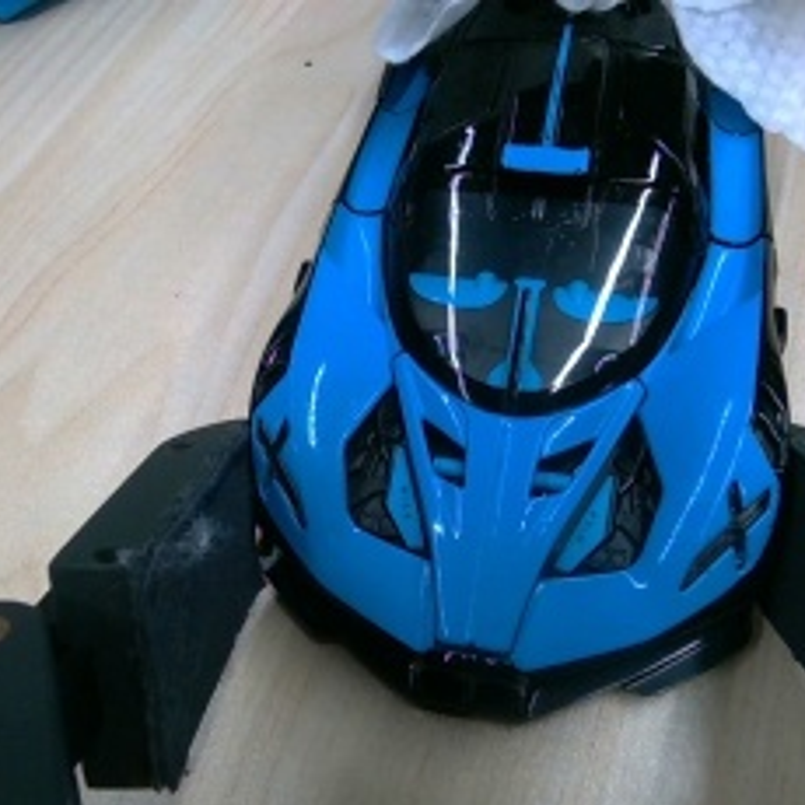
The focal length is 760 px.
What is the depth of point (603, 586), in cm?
7.9
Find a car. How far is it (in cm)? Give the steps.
Pixel: (519, 411)
Opposite edges: (264, 360), (778, 360)
Size in the image = 778 - 264 = 514 px
Actual size ~ 6.0 cm
Depth = focal length * actual size / size in the image = 760 * 6.0 / 514 = 8.9 cm
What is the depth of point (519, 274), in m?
0.089
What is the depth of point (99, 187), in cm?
15.5
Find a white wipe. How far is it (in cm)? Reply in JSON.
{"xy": [796, 54], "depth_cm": 11.2}
